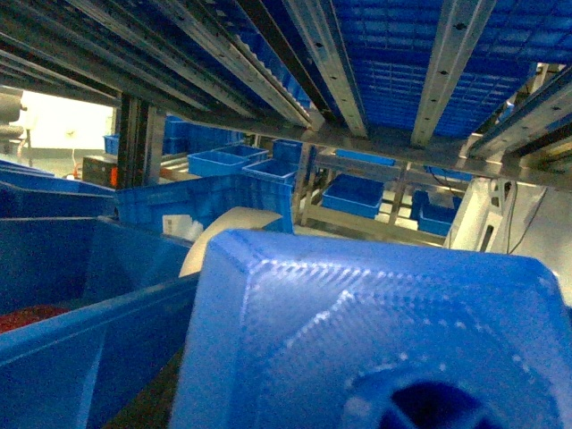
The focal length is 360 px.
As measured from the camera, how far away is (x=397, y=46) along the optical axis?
1.579 ft

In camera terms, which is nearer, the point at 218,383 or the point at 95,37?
the point at 218,383

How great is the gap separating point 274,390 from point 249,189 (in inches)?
29.46

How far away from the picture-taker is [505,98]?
586 millimetres

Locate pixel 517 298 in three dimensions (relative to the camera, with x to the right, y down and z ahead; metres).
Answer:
(0.043, 0.015, 0.069)

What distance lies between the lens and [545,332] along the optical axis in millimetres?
66

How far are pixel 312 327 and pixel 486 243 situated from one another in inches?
54.17

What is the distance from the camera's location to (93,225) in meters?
0.741

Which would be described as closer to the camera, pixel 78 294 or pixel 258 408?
pixel 258 408

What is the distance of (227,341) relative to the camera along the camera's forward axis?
68 millimetres

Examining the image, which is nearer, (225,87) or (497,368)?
(497,368)

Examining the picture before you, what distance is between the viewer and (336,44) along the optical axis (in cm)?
43.5

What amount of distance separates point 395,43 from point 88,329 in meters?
0.486

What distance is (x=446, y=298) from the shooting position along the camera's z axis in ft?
0.226

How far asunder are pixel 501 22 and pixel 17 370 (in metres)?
0.553

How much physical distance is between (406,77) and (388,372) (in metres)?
0.602

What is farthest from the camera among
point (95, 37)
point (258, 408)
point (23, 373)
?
point (95, 37)

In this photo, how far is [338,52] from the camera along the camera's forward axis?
1.490 feet

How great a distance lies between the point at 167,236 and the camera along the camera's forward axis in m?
0.749

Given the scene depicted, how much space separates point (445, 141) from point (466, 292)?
0.944 m

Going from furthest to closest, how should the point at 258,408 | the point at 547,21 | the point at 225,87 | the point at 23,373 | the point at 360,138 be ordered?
1. the point at 360,138
2. the point at 225,87
3. the point at 547,21
4. the point at 23,373
5. the point at 258,408

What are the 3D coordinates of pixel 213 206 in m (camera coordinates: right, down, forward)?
(-0.172, -0.036, 0.753)

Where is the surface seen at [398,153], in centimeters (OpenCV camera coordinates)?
(27.1, -18.4, 94.2)
